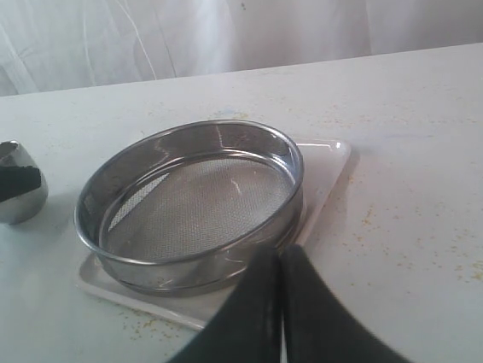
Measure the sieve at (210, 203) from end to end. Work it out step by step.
Real size ≈ 18.5 cm
Endpoints: (78, 233), (301, 183)
Size in the image = √((301 − 78)² + (233 − 183)²) = 229 px
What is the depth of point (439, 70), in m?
0.596
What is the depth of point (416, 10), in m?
0.700
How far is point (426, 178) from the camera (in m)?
0.405
